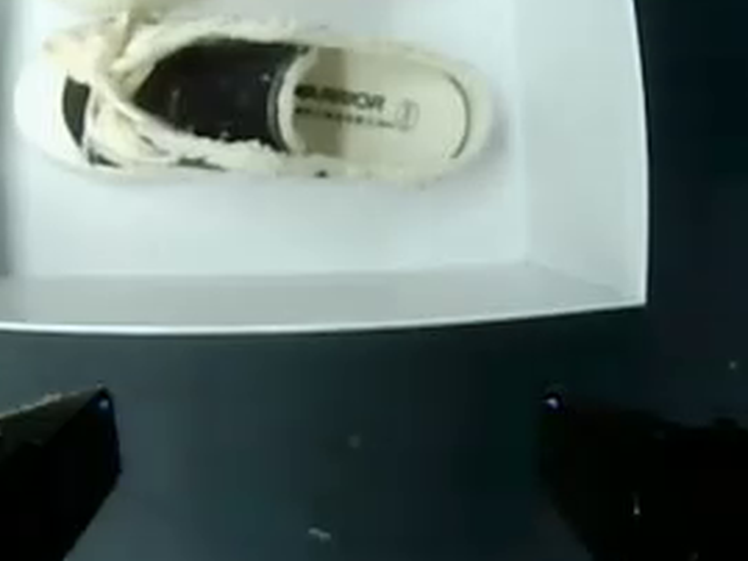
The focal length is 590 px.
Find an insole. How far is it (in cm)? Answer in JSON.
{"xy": [368, 109], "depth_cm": 31.6}
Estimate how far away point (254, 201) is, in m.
0.342
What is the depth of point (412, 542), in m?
0.349
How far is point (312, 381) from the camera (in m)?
0.346
